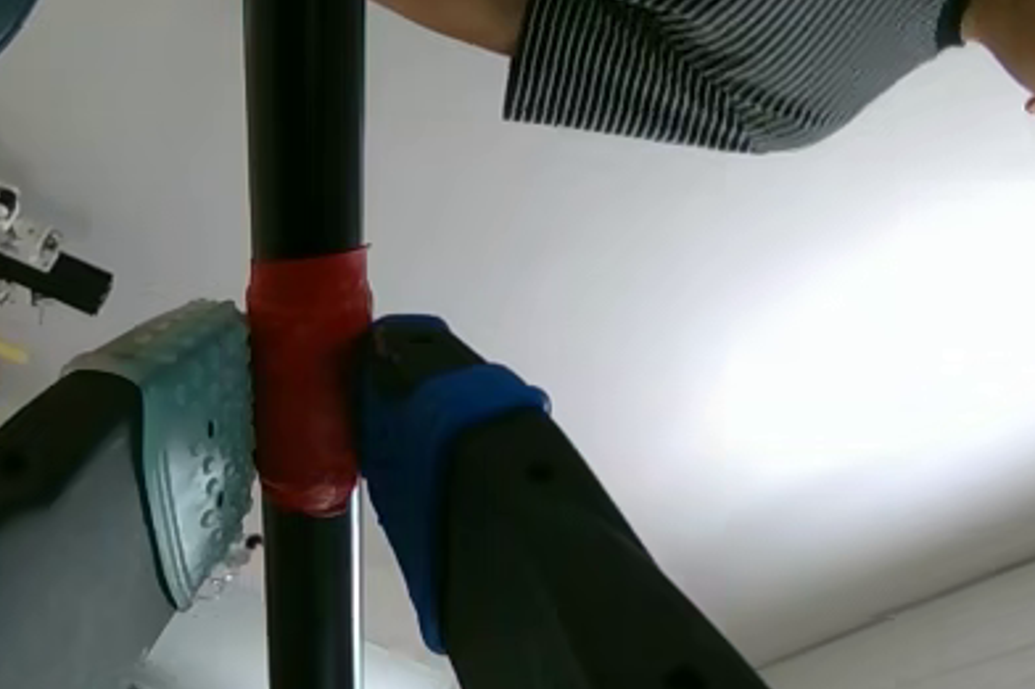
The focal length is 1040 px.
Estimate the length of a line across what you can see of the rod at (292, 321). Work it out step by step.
True size ~ 1.4 cm
Opposite edges: (249, 323), (368, 320)
Size in the image = sqrt((368 - 249)**2 + (323 - 320)**2) = 119 px
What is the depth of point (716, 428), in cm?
203.0
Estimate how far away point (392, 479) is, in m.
0.112
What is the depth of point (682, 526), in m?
2.322
